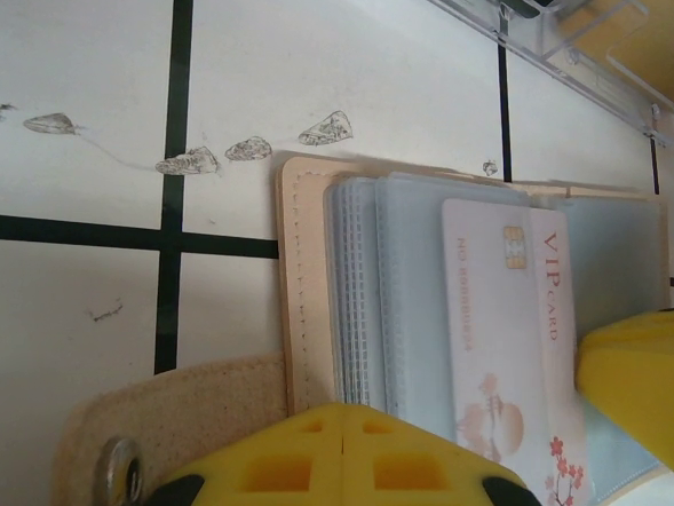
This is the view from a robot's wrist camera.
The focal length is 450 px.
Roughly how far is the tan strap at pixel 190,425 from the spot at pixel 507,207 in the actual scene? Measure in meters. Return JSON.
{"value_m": 0.096}

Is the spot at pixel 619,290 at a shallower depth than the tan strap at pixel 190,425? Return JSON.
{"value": false}

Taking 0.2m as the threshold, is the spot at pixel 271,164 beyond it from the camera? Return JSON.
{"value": false}

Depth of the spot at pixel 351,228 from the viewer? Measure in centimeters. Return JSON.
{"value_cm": 10.2}

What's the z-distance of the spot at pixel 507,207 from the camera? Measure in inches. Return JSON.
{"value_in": 4.9}

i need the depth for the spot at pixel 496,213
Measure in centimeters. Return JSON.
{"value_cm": 12.1}

